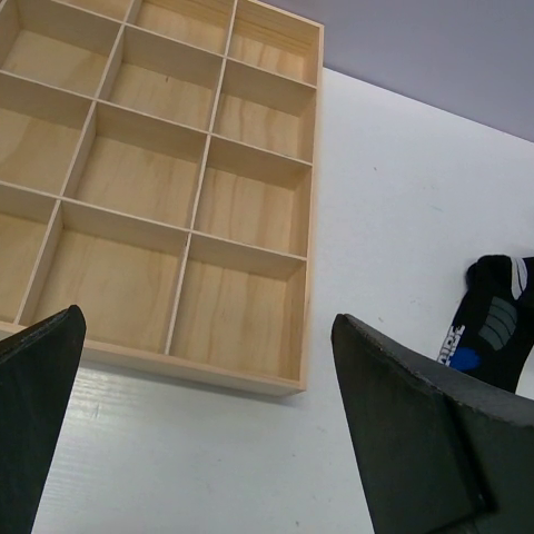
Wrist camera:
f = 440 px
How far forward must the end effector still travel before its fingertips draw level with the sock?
approximately 16.0 cm
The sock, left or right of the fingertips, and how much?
right by 28.8 cm
